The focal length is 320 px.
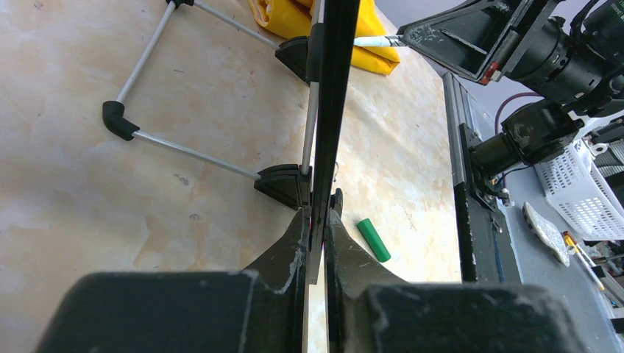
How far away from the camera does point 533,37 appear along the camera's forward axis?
0.907 ft

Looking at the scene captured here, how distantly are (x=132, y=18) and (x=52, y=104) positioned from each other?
0.320 feet

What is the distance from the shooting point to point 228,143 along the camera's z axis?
0.233m

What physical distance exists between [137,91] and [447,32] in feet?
0.854

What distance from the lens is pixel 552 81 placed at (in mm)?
314

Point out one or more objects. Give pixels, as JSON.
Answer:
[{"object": "wire stand", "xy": [184, 151]}]

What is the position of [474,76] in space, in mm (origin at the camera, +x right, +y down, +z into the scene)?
(148, -94, 295)

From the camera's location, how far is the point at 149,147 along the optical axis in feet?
0.628

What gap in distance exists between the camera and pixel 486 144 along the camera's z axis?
0.544 metres

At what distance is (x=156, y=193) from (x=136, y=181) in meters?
0.012

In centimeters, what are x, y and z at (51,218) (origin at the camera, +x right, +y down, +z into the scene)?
(-12.3, 1.9, 14.5)

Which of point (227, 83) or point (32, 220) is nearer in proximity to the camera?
point (32, 220)

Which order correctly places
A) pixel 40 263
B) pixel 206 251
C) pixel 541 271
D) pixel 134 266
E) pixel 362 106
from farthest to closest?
pixel 541 271 > pixel 362 106 > pixel 206 251 > pixel 134 266 > pixel 40 263

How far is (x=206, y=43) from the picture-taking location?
0.266 meters

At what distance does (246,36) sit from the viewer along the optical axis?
12.15 inches

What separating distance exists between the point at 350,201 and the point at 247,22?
0.209m

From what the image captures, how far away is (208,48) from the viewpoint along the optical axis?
0.871 ft

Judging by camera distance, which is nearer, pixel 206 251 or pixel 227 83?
pixel 206 251
